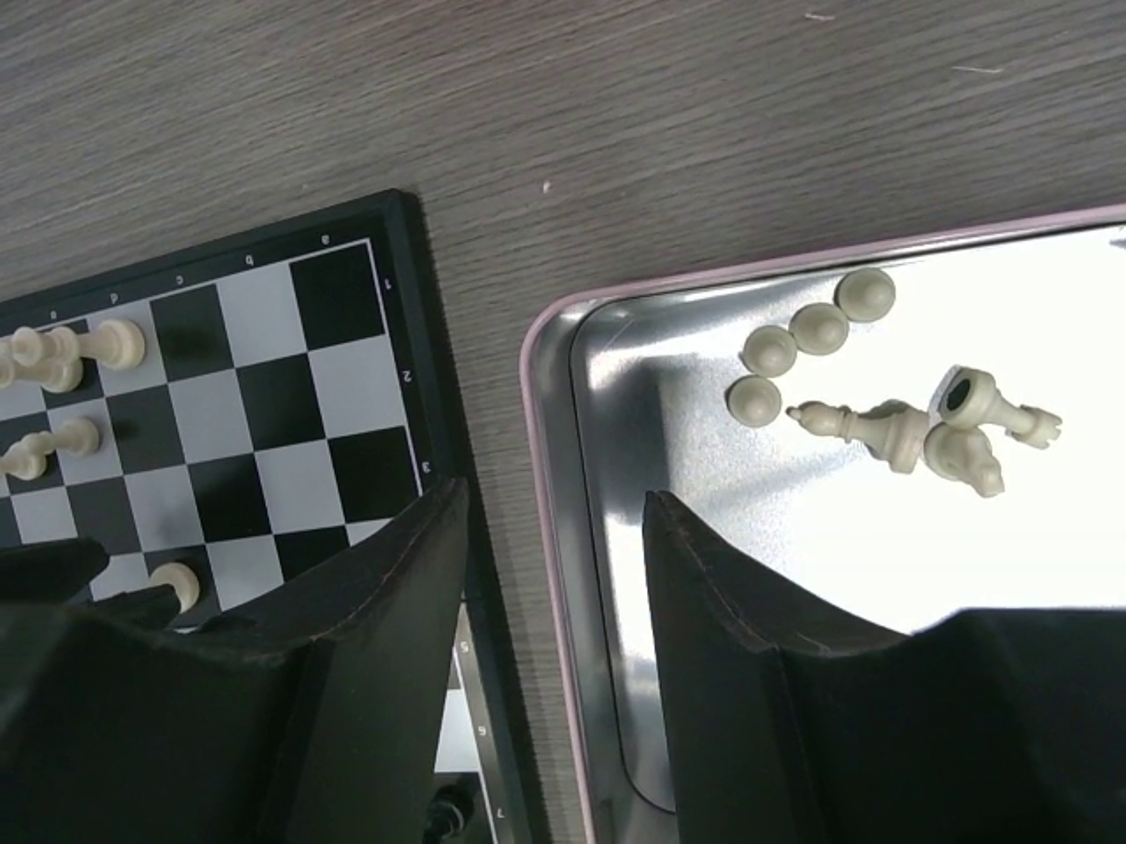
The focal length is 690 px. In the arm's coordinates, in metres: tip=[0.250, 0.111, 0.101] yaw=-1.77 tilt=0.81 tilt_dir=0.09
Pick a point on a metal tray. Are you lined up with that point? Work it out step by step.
Metal tray: at (627, 368)
Spot straight below the gripper: (631, 450)
Offset right in the picture ≈ -0.001 m
Offset up in the picture ≈ 0.027 m
Picture right, in the arm's axes = (cos(yaw), sin(yaw)) = (cos(-1.77), sin(-1.77)) = (-0.198, -0.980)
Picture up, in the arm's axes = (-sin(yaw), cos(yaw)) = (0.980, -0.198)
Move = offset right * picture right + offset up * picture up = -0.001 * (-0.198, -0.980) + 0.027 * (0.980, -0.198) = (0.027, -0.004) m
New position = tip + move = (0.250, 0.111) + (0.027, -0.004) = (0.277, 0.107) m
Distance to move = sqrt(0.027^2 + (-0.004)^2) = 0.027 m
Lined up (within 0.02 m)? 0.027 >= 0.02, so no
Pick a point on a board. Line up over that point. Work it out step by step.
Board: at (287, 412)
Spot straight below the gripper: (631, 450)
Offset right in the picture ≈ -0.122 m
Offset up in the picture ≈ 0.010 m
Picture right, in the arm's axes = (cos(yaw), sin(yaw)) = (cos(-1.77), sin(-1.77)) = (-0.198, -0.980)
Picture up, in the arm's axes = (-sin(yaw), cos(yaw)) = (0.980, -0.198)
Move = offset right * picture right + offset up * picture up = -0.122 * (-0.198, -0.980) + 0.010 * (0.980, -0.198) = (0.034, 0.118) m
New position = tip + move = (0.250, 0.111) + (0.034, 0.118) = (0.284, 0.229) m
Distance to move = sqrt(0.034^2 + 0.118^2) = 0.123 m
Lined up before the move (within 0.02 m)? 0.123 >= 0.02, so no
